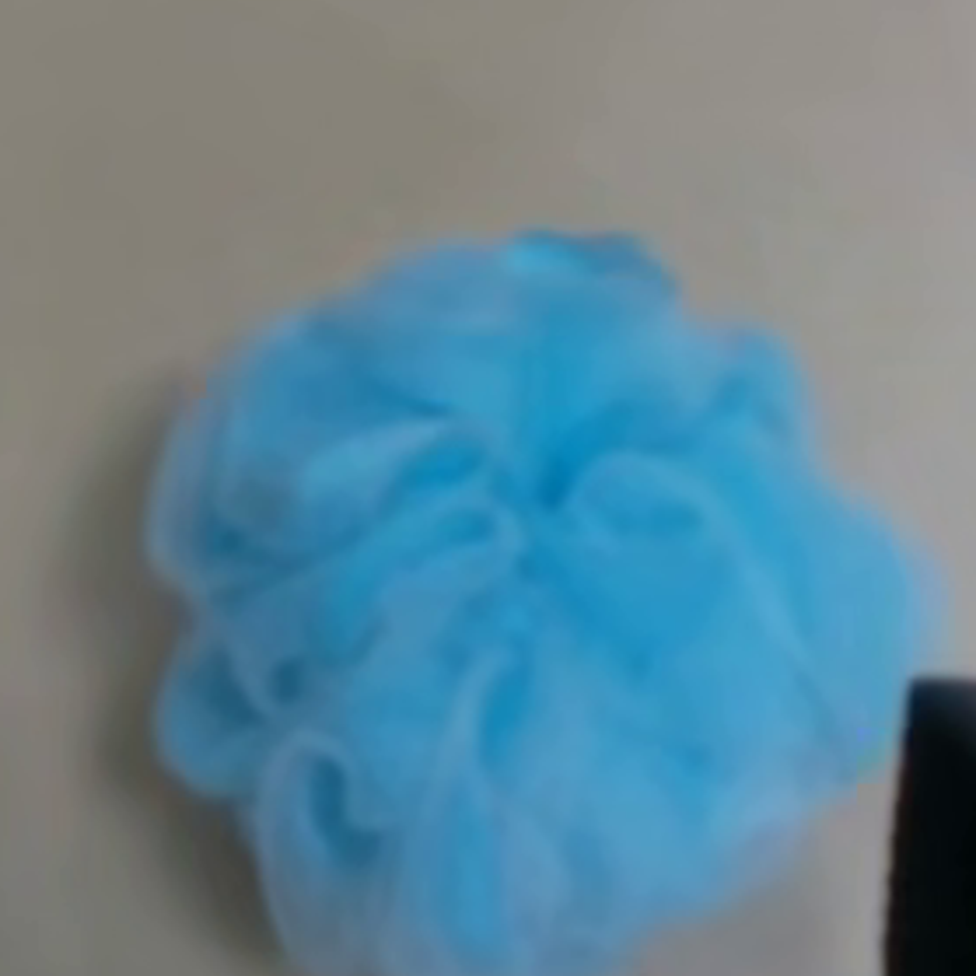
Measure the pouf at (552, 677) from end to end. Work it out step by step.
Actual size ~ 12.3 cm
Edge pixels: (314, 310), (702, 909)
Apparent size = sqrt((702 - 314)**2 + (909 - 310)**2) = 714 px
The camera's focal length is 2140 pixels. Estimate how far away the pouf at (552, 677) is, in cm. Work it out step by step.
Depth = focal length * actual size / apparent size = 2140 * 12.3 / 714 = 36.9 cm
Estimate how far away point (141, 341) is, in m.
0.485
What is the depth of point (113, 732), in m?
0.444
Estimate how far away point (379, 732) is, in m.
0.342
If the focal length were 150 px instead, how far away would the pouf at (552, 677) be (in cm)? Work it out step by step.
Depth = focal length * actual size / apparent size = 150 * 12.3 / 714 = 2.6 cm
